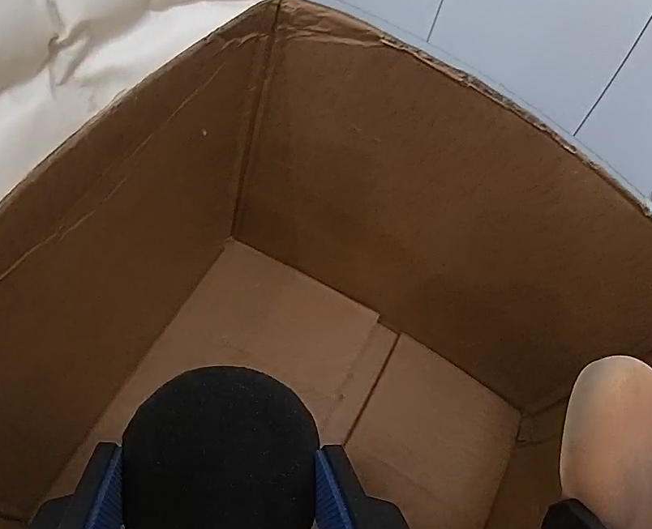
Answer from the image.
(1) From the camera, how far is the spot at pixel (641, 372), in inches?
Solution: 5.1 in.
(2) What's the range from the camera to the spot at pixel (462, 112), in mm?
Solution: 233 mm.
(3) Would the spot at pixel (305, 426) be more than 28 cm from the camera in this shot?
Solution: No.
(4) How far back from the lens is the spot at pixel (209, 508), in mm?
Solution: 100 mm.
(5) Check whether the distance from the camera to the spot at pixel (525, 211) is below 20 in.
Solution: Yes.
